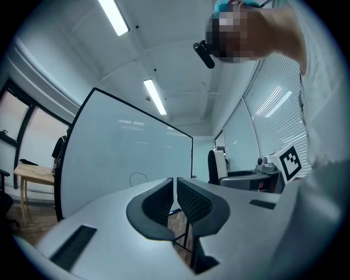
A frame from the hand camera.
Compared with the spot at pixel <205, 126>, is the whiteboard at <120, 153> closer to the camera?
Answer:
Yes
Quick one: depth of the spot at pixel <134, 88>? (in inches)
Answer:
79.0 in
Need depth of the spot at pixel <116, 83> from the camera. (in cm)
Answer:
171.5 cm
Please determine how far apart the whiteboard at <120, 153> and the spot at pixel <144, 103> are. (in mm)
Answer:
2623 mm
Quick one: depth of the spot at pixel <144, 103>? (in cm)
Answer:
261.4 cm
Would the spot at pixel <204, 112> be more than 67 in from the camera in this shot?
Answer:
Yes
